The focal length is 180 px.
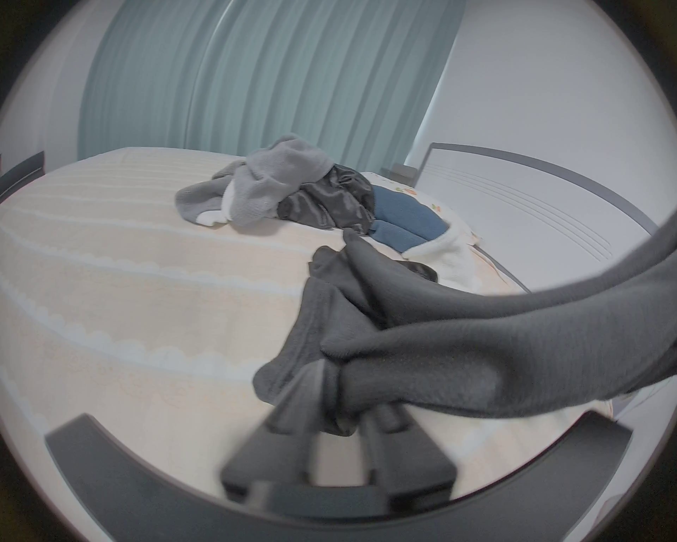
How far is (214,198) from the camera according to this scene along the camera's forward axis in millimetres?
230

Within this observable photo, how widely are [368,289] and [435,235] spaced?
19.3 centimetres

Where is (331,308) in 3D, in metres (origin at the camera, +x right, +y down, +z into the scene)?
(-0.004, 0.029, 0.134)

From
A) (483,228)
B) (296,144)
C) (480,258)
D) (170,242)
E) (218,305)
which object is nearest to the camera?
(218,305)

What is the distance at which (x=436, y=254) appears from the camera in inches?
10.15

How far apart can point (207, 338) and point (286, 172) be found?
0.225 m

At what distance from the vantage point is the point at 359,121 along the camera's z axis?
1104mm

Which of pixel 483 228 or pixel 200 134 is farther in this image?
pixel 200 134

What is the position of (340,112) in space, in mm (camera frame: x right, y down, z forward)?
(23, -1114, 1038)

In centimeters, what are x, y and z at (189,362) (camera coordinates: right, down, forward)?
(-8.5, 5.3, 8.0)

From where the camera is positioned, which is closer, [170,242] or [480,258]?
[170,242]

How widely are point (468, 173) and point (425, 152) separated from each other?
19.96 inches

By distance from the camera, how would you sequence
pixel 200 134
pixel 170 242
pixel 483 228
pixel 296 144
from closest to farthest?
pixel 170 242, pixel 296 144, pixel 483 228, pixel 200 134

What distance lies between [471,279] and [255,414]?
0.328 meters

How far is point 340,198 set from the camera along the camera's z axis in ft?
0.984

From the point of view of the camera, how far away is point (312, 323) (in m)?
0.120

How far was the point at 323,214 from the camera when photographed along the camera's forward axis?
29.7 cm

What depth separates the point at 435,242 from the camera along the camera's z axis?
250mm

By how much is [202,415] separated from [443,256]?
1.027ft

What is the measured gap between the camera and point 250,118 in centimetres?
96.2

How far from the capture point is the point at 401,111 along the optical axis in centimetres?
108.2

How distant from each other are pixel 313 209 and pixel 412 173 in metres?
1.155

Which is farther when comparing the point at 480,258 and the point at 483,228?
the point at 483,228
